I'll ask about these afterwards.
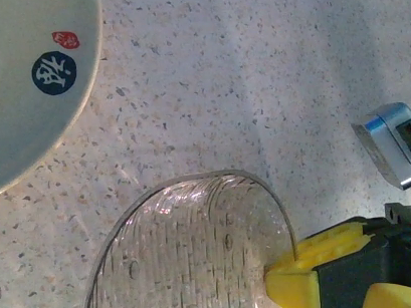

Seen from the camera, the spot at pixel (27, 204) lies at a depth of 0.14 metres.
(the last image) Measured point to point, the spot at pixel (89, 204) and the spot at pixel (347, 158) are 0.23 metres apart.
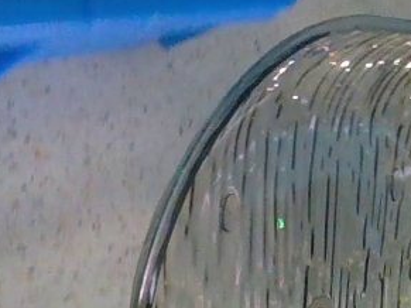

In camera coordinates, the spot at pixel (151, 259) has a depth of 0.09 metres.
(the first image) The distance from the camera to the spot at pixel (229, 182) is 0.22 metres.
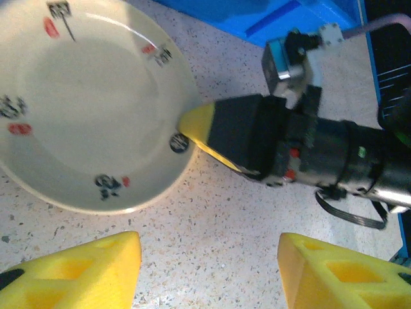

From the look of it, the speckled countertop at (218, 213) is 0.24 metres from the camera.
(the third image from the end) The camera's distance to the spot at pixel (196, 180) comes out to 0.21 metres.
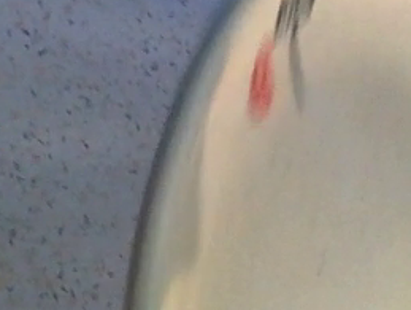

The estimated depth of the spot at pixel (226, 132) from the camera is 0.08 metres.
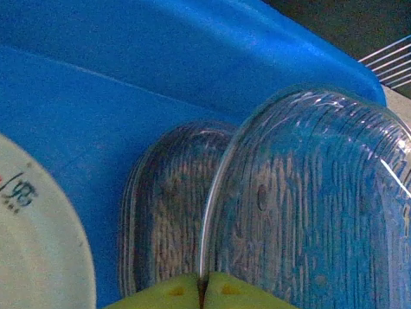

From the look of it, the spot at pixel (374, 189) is 0.17 metres from the camera.
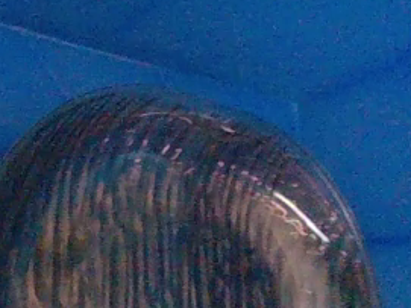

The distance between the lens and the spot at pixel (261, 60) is 0.20 metres.
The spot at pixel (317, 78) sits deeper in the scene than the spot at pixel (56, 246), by 0.09 metres.
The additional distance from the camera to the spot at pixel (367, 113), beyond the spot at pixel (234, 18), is 0.04 metres.
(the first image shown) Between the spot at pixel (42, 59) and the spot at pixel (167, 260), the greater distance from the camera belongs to the spot at pixel (167, 260).
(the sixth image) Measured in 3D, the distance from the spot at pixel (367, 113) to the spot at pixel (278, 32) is 0.05 metres.
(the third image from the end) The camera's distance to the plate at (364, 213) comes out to 0.13 metres.
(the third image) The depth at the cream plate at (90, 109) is 0.18 metres.
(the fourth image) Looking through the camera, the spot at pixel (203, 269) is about 0.08 metres away.
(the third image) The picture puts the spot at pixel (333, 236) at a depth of 0.38 metres.
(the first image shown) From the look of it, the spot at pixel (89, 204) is 0.16 metres from the camera.
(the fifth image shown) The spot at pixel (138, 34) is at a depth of 0.17 metres.
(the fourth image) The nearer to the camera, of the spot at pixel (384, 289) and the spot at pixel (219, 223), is the spot at pixel (219, 223).
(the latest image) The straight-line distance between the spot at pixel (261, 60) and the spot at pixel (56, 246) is 0.10 metres.
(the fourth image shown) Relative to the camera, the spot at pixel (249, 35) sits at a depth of 0.09 metres.
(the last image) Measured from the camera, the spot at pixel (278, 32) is 0.19 metres away.
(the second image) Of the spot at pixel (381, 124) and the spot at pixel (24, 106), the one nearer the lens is the spot at pixel (381, 124).
